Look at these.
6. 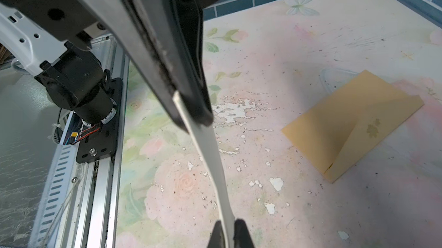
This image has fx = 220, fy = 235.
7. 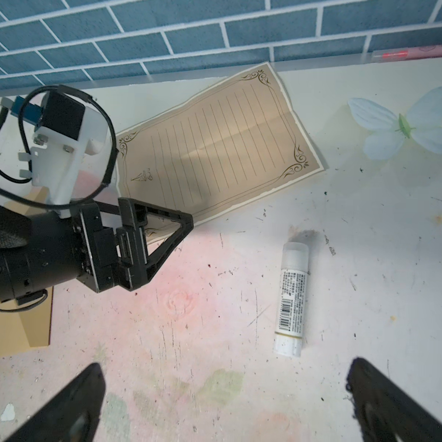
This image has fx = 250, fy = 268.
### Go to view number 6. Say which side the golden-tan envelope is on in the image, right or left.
Right

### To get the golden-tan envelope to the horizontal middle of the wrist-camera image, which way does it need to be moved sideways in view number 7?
Right

